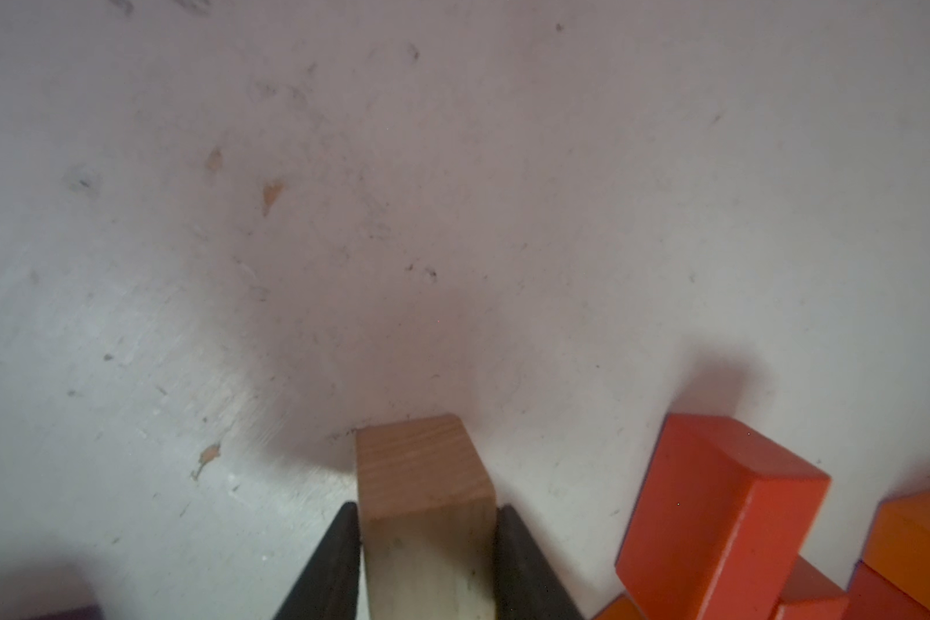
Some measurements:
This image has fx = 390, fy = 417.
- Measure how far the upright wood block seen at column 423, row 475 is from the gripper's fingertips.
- 16 mm
